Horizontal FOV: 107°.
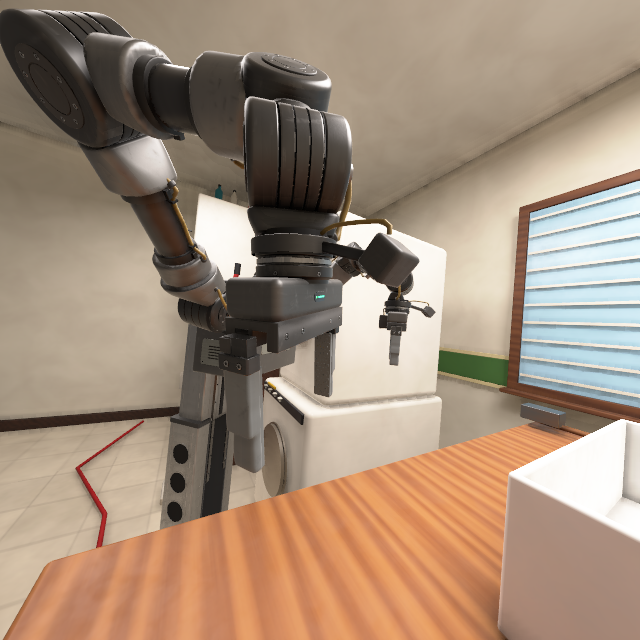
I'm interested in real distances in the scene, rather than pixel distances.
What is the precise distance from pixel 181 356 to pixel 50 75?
10.239 feet

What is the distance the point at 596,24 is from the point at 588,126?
513 millimetres

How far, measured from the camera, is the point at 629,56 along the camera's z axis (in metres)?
1.27

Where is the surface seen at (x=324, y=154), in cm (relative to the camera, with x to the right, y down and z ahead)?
(0.3, -11.3, 16.0)

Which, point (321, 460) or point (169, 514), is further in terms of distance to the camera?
point (321, 460)

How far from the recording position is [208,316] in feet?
1.67

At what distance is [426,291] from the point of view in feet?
4.83

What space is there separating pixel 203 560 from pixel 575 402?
1935 mm

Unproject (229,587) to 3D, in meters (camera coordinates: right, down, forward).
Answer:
(-0.123, 0.364, 0.319)

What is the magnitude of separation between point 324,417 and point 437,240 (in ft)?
6.87

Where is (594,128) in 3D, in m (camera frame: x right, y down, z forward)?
(1.699, -1.185, 1.450)

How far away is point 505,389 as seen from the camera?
5.257ft

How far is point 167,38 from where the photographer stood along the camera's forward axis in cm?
138.0

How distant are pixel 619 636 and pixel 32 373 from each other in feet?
12.21

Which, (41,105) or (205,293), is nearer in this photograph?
(41,105)

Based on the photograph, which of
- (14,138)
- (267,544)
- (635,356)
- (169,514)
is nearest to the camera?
(267,544)

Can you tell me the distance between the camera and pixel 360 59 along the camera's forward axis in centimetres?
139.8

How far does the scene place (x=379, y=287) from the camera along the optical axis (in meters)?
1.28

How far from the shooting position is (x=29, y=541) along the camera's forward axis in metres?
1.21

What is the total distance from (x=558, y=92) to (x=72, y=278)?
14.038ft

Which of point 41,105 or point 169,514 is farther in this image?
point 169,514

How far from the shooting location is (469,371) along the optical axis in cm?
191.3

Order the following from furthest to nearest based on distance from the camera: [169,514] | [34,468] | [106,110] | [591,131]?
1. [34,468]
2. [591,131]
3. [169,514]
4. [106,110]
